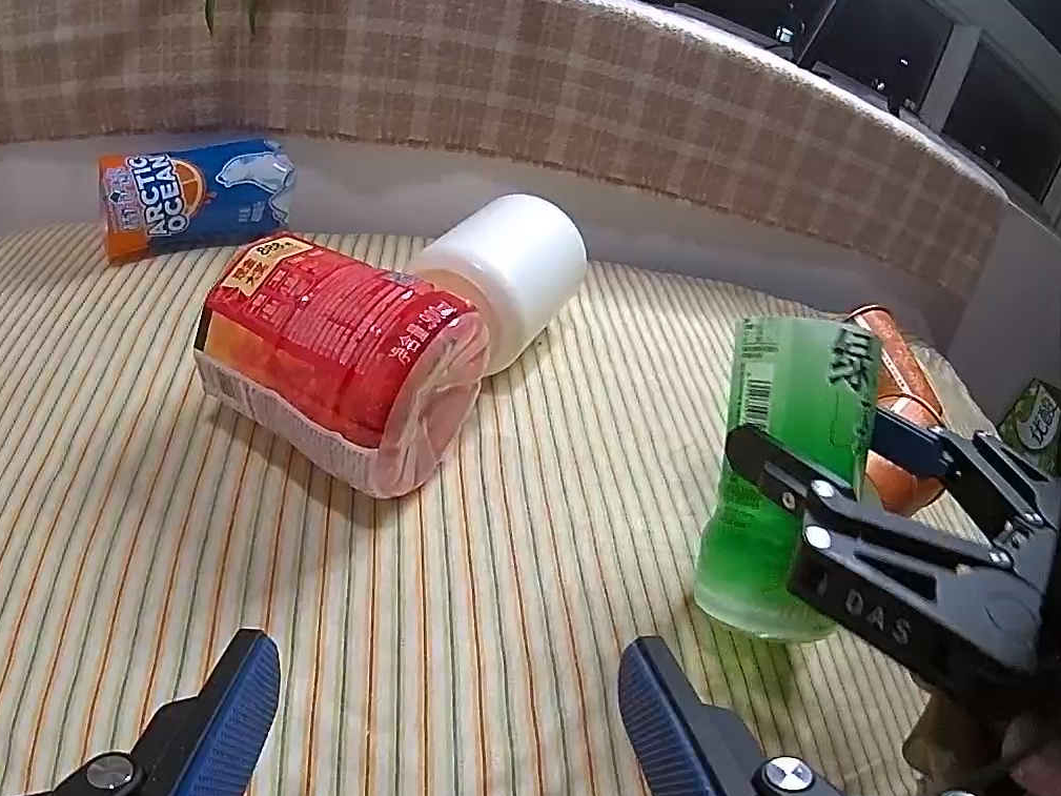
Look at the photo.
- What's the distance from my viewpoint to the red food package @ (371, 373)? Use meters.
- 0.210 m
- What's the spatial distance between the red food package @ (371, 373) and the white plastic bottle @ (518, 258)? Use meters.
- 0.124 m
